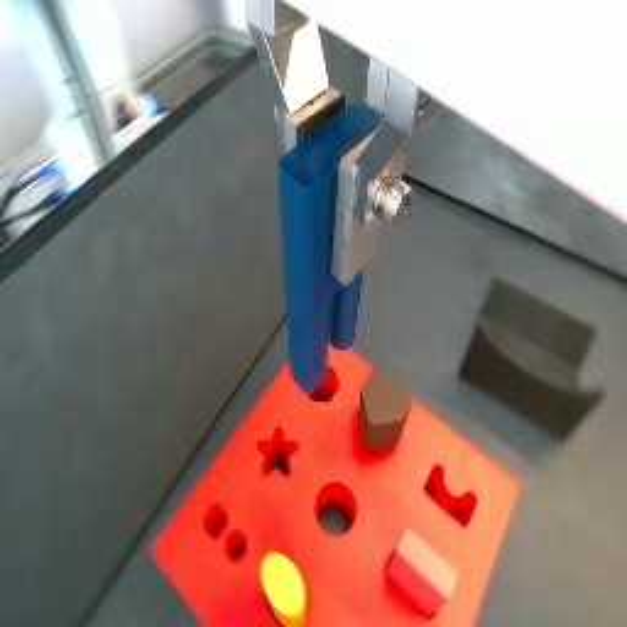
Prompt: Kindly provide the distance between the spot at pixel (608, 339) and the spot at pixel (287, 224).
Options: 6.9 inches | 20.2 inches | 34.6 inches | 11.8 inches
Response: 20.2 inches

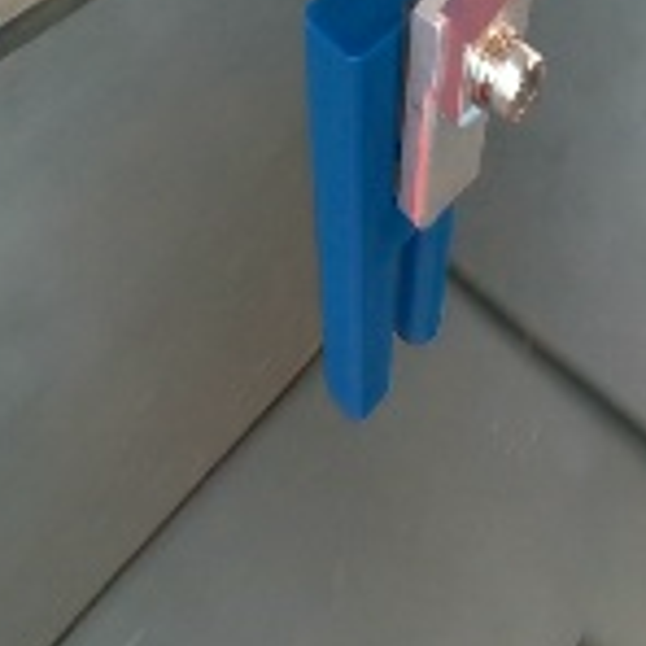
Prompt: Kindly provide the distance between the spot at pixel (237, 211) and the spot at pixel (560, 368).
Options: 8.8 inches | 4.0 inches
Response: 8.8 inches

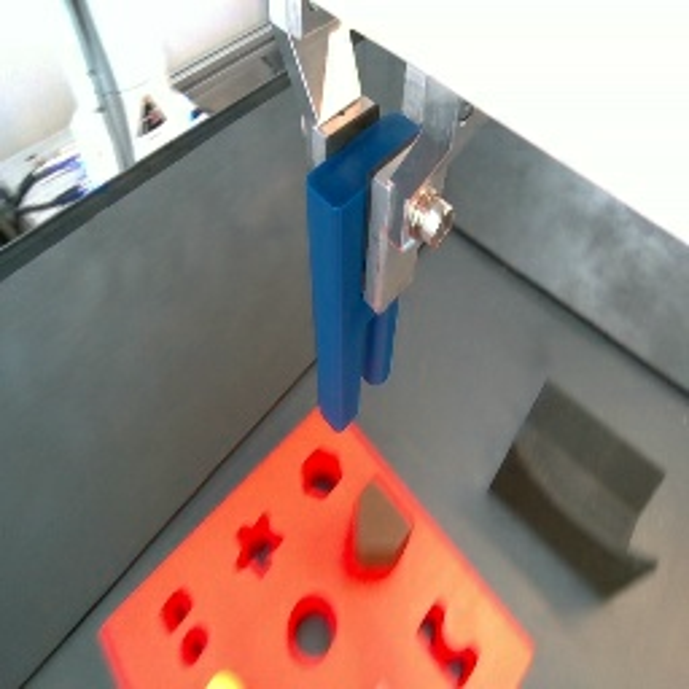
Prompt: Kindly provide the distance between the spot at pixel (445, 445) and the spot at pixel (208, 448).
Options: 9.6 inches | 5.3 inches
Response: 9.6 inches

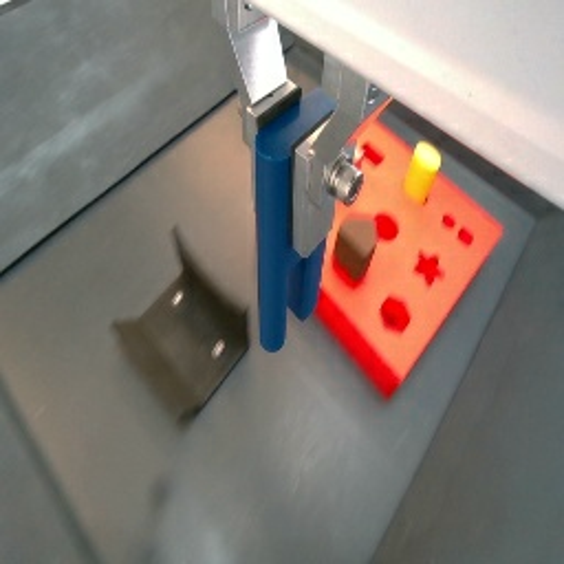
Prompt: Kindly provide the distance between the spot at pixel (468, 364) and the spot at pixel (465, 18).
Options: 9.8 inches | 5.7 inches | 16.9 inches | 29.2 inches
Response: 16.9 inches

